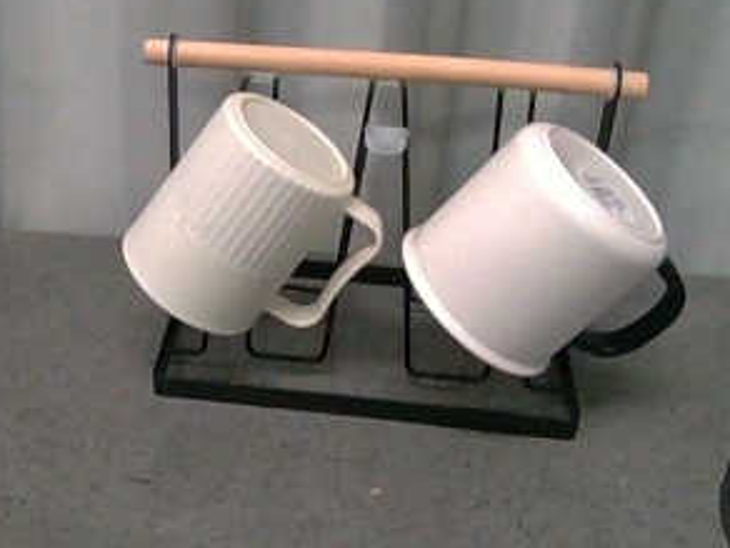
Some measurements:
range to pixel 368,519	47.7 cm
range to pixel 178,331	57.4 cm
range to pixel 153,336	57.8 cm
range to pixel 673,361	60.7 cm
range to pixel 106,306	59.8 cm
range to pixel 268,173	44.8 cm
